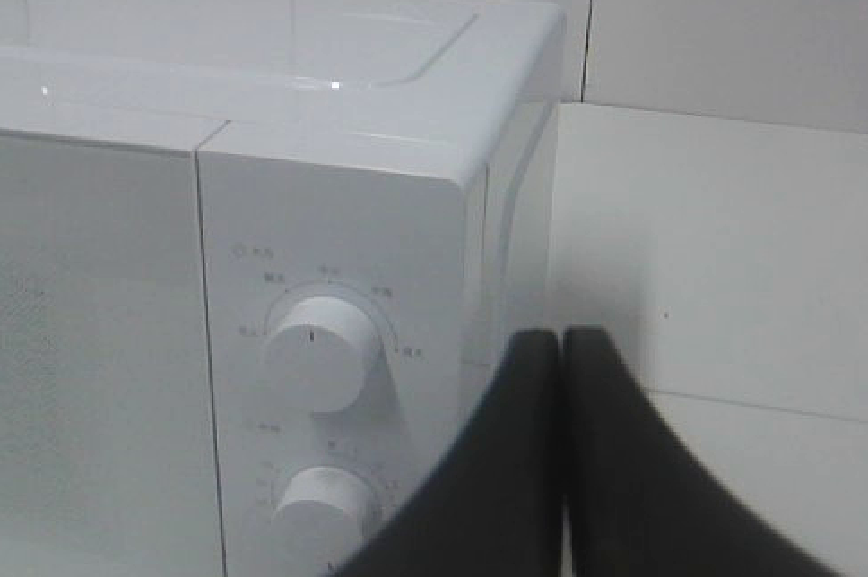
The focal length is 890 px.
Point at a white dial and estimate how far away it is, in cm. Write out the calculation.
Pixel: (321, 352)
Edge pixels: (294, 405), (346, 301)
Size in the image = sqrt((346 - 294)^2 + (405 - 301)^2) = 116 px
True size ≈ 4.1 cm
Depth = focal length * true size / size in the image = 890 * 4.1 / 116 = 31.5 cm
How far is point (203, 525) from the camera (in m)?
0.362
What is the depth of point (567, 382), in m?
0.100
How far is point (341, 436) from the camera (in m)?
0.336
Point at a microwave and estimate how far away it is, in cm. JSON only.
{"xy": [262, 192], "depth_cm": 30.3}
